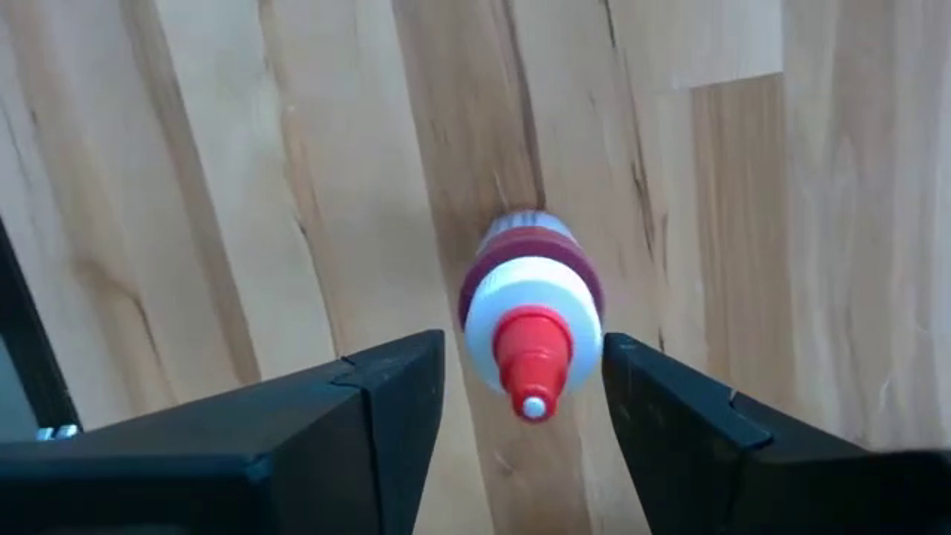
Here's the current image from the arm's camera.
For the red-capped food coloring bottle, the width is four centimetres.
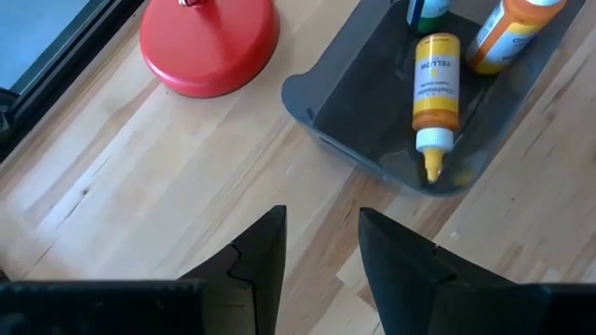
For the small bottle at (435, 120), the width is three centimetres.
